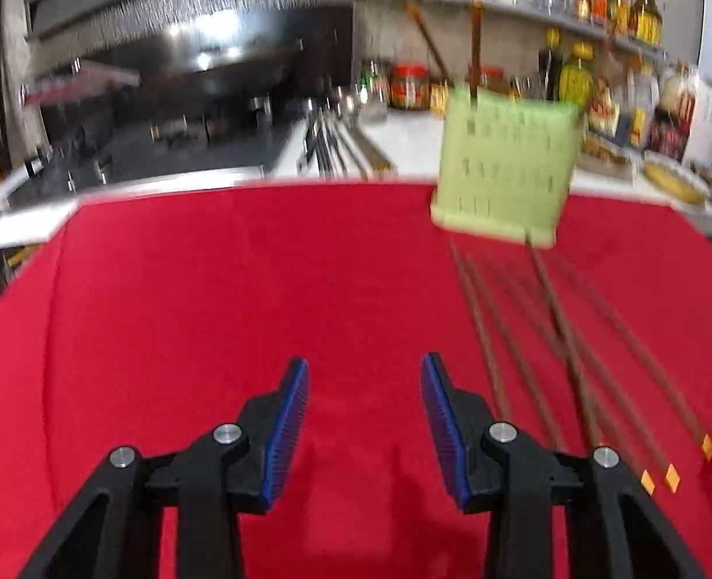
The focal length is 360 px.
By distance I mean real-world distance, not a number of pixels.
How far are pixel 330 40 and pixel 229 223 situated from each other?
0.573 metres

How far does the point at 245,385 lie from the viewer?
21.9 cm

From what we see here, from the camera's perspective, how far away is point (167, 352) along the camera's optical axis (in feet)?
0.772

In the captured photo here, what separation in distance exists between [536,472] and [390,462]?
136 mm

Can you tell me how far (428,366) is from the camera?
10.9 cm

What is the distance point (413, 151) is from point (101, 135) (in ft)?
2.399

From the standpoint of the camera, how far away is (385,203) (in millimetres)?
392

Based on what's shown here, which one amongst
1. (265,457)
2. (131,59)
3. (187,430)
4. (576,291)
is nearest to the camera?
(265,457)

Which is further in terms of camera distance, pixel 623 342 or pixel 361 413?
pixel 623 342

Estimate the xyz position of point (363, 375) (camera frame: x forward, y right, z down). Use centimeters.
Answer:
(22.7, 0.5, 5.6)

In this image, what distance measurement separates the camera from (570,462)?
0.066 m

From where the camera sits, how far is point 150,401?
0.204 meters

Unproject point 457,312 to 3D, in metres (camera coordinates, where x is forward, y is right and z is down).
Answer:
(0.268, 0.078, 0.018)

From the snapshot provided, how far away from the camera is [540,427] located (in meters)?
0.191

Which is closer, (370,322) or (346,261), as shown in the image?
(370,322)

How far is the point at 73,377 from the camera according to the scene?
21.0cm

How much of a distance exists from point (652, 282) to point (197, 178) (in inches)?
23.24

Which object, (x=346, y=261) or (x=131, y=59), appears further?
(x=131, y=59)

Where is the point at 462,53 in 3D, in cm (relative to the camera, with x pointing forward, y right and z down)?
(67.5, 24.8, -55.1)

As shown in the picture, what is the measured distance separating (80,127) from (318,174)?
0.724 metres

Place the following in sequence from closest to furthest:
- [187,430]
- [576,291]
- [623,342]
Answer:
[187,430], [623,342], [576,291]

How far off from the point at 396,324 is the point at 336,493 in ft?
0.424

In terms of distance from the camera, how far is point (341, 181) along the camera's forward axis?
43.6 centimetres
